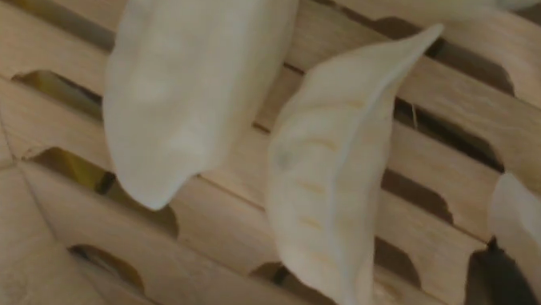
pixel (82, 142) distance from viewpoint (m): 0.154
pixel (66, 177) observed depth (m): 0.156
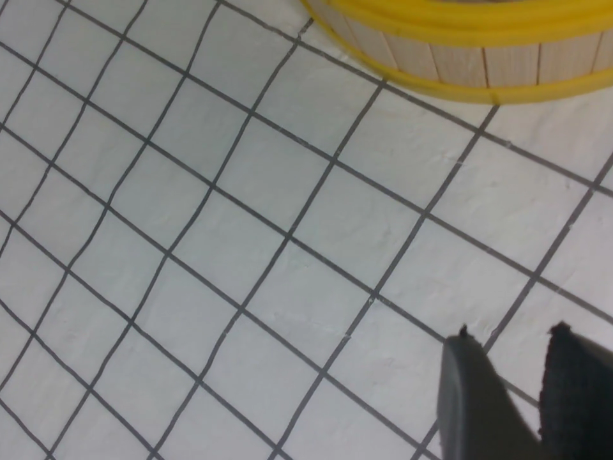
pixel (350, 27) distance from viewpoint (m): 0.232
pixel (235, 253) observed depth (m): 0.278
